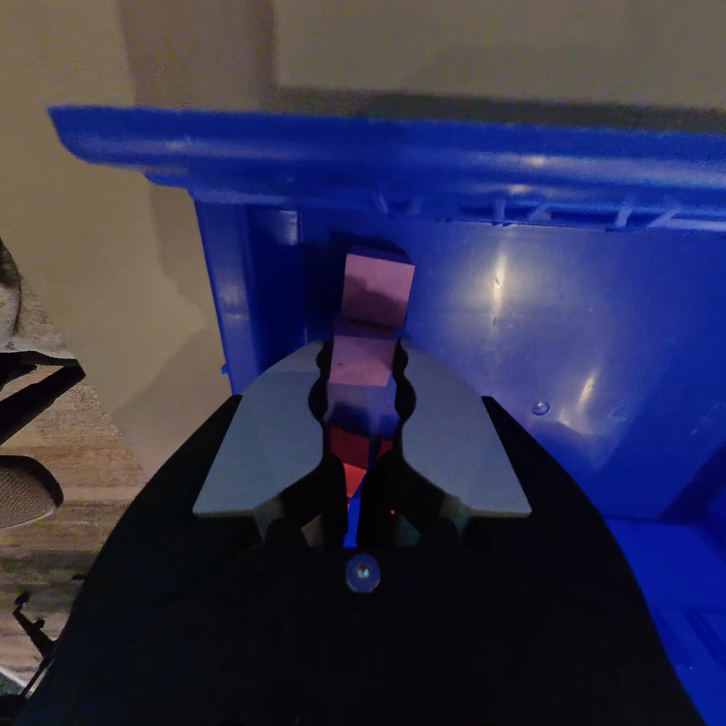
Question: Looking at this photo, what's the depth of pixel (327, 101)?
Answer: 112 millimetres

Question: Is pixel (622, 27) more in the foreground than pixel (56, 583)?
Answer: Yes

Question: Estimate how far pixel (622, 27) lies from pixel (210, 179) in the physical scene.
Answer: 142 millimetres

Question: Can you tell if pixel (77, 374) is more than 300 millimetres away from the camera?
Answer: Yes

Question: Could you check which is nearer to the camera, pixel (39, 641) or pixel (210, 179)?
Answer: Pixel (210, 179)

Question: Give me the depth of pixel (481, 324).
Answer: 150 millimetres

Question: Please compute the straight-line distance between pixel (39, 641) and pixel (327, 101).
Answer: 3152 millimetres

